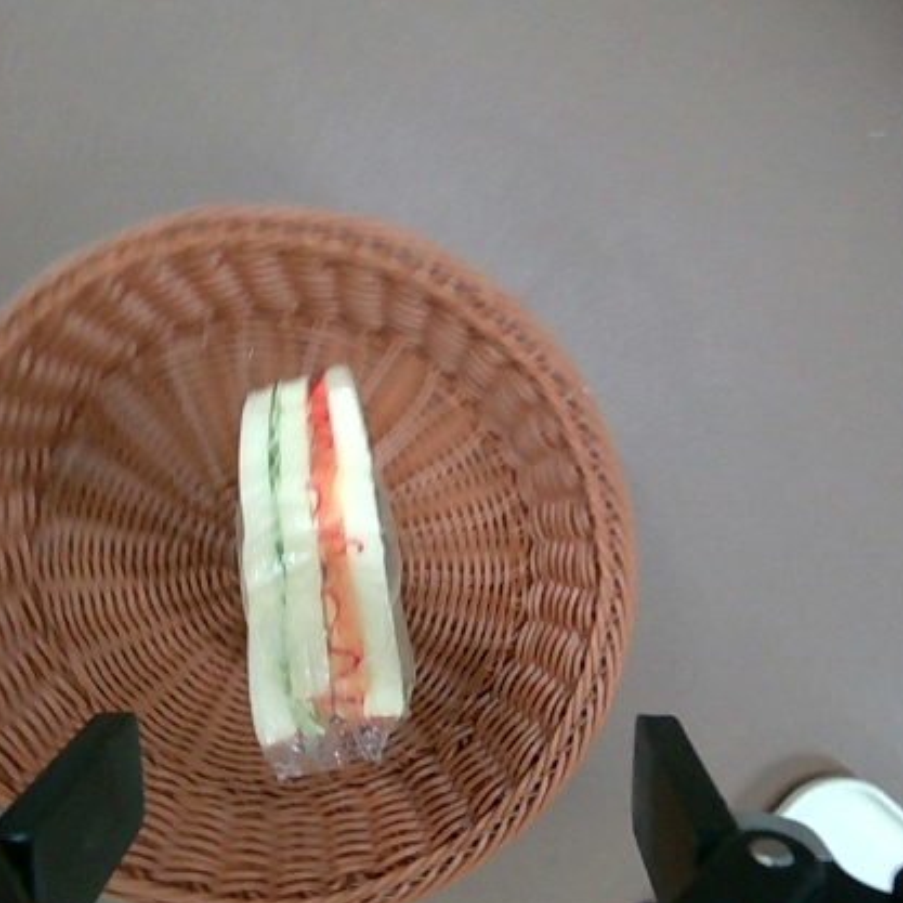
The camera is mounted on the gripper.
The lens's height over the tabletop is 39.0 centimetres.
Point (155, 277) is 4.6 centimetres above the tabletop.
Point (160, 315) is 3.0 centimetres above the tabletop.
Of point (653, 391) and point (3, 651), point (3, 651) is higher.
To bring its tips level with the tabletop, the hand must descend 23.1 centimetres.
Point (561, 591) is 3.4 centimetres above the tabletop.
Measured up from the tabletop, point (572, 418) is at 6.1 centimetres.
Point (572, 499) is 4.6 centimetres above the tabletop.
